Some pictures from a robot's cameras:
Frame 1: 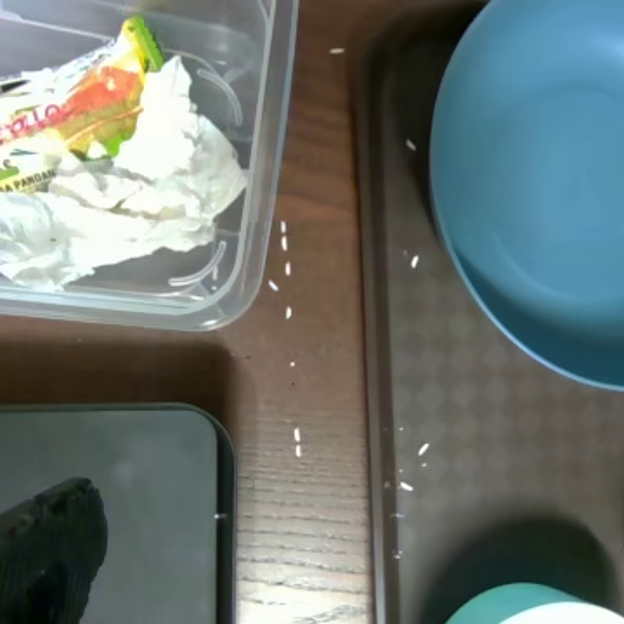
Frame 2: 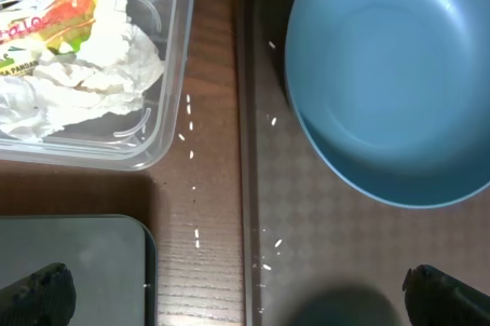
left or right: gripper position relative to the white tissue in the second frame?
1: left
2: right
2
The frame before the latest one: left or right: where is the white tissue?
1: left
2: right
1
